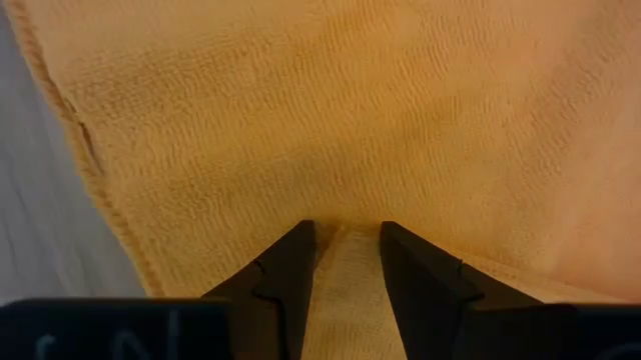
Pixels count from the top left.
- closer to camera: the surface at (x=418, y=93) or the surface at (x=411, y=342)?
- the surface at (x=411, y=342)
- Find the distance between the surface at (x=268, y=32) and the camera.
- 0.094 m
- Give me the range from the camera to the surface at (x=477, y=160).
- 0.111 m
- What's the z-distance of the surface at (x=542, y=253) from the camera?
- 0.118 m
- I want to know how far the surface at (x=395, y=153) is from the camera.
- 0.105 m
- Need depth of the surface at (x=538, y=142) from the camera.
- 0.115 m
